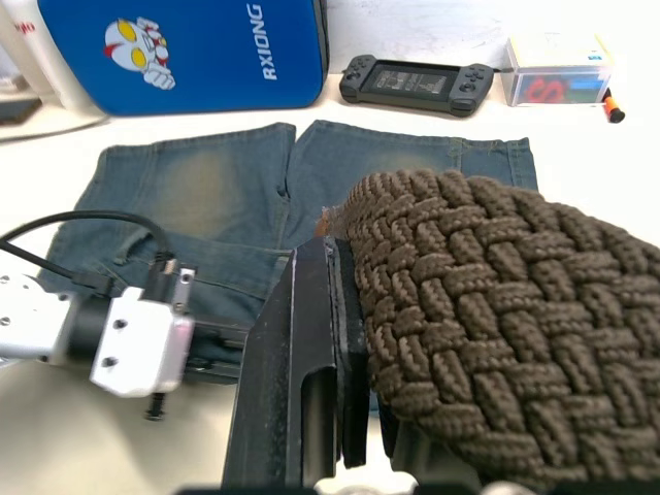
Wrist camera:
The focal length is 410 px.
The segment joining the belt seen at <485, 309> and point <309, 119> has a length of 55 cm.
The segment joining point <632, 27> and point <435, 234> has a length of 68 cm.
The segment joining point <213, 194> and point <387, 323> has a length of 43 cm.
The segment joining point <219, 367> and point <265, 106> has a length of 41 cm.
